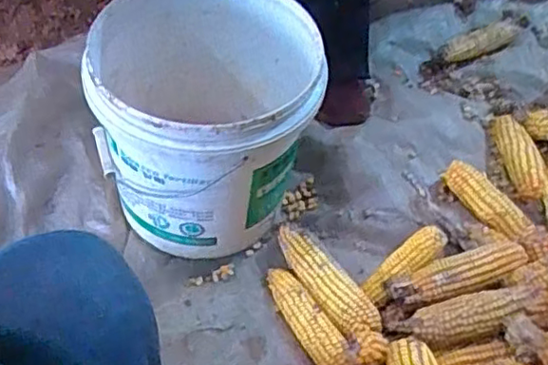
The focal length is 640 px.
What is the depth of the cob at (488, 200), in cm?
81.7
